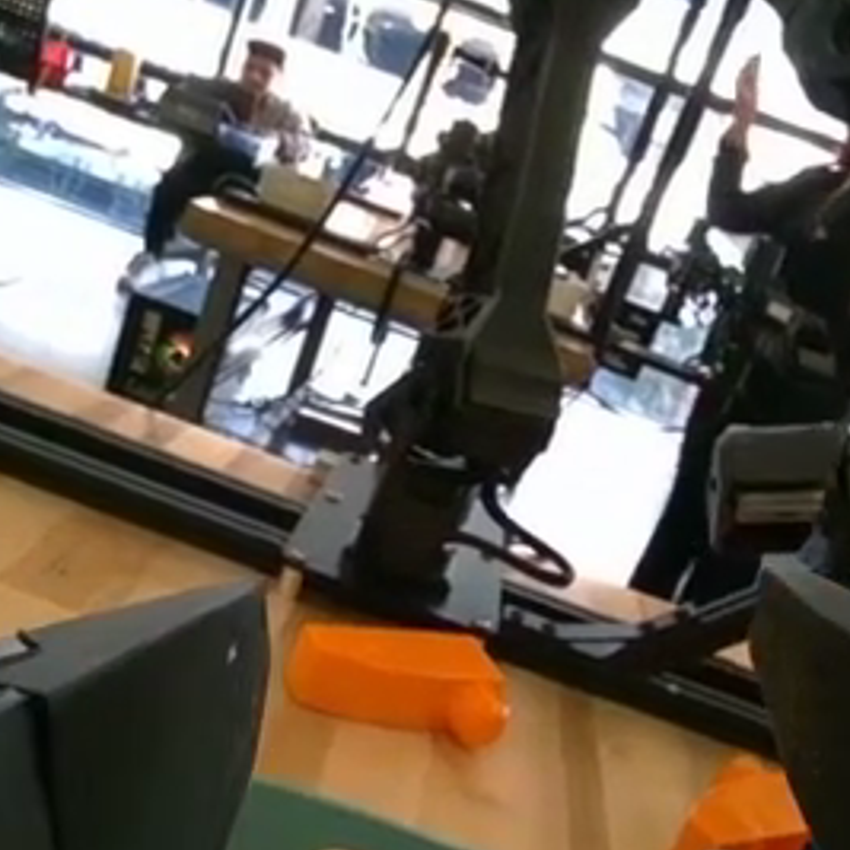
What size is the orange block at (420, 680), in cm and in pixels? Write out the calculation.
True size ≈ 10.5 cm
Edge pixels: (294, 652), (505, 699)
Size in pixels = √((505 − 294)² + (699 − 652)²) = 216 px
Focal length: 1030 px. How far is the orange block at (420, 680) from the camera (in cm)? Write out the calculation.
Depth = focal length × true size ÷ size in pixels = 1030 × 10.5 ÷ 216 = 50.1 cm
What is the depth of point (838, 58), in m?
0.357
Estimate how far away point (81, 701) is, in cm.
6.6
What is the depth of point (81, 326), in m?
3.461
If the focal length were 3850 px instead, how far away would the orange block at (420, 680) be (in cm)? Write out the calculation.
Depth = focal length × true size ÷ size in pixels = 3850 × 10.5 ÷ 216 = 187.2 cm
